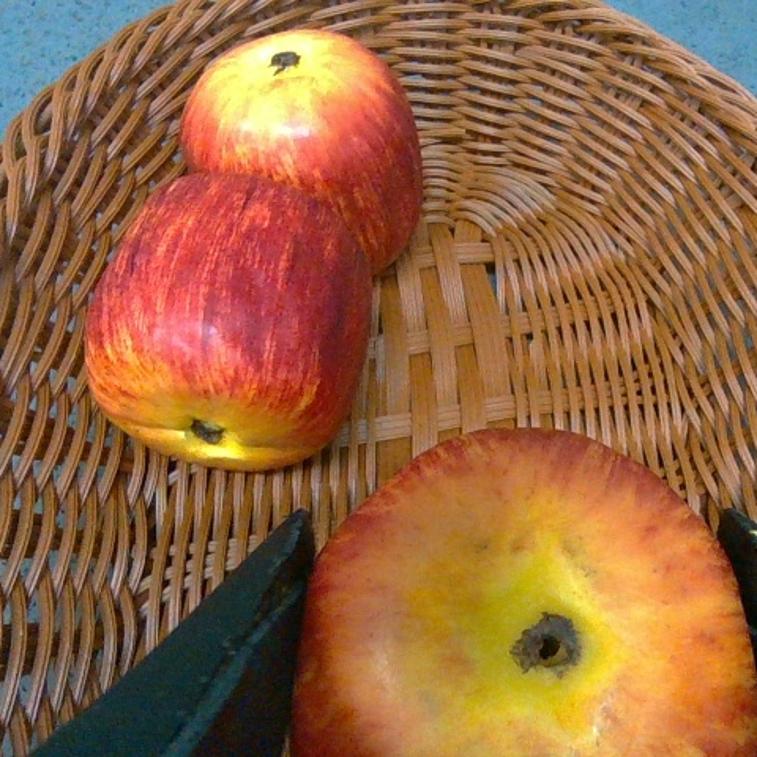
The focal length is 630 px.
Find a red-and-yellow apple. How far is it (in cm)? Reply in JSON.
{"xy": [527, 606], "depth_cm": 7.7}
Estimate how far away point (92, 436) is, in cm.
16.4
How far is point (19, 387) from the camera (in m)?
0.148
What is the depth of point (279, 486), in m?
0.183
